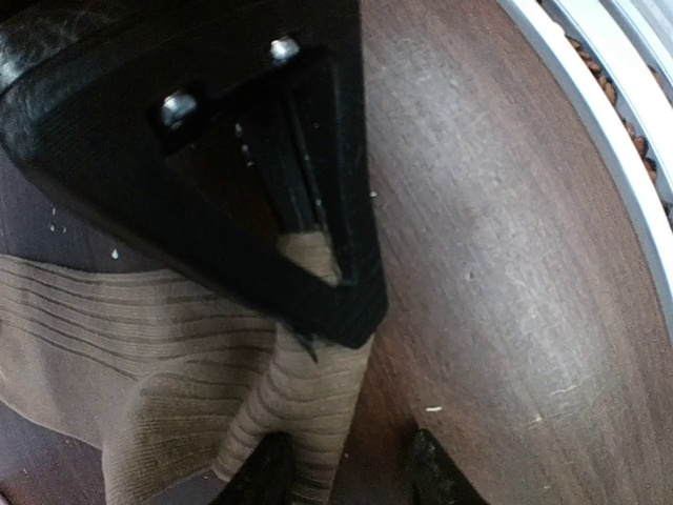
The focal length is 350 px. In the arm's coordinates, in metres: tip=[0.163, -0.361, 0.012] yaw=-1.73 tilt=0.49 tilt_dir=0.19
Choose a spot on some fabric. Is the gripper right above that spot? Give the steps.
Fabric: pixel (141, 365)
Spot straight below the gripper: (349, 446)
Offset right in the picture ≈ -0.075 m
Offset up in the picture ≈ 0.016 m
Picture right, in the arm's axes = (cos(yaw), sin(yaw)) = (cos(-1.73), sin(-1.73)) = (-0.159, -0.987)
Picture up, in the arm's axes = (-sin(yaw), cos(yaw)) = (0.987, -0.159)
Move = offset right × picture right + offset up × picture up = -0.075 × (-0.159, -0.987) + 0.016 × (0.987, -0.159) = (0.028, 0.071) m
Goal = tip + move = (0.163, -0.361) + (0.028, 0.071) = (0.191, -0.290) m
Distance to move = √(0.028² + 0.071²) = 0.076 m
Lined up (within 0.02 m)? 0.076 ≥ 0.02, so no
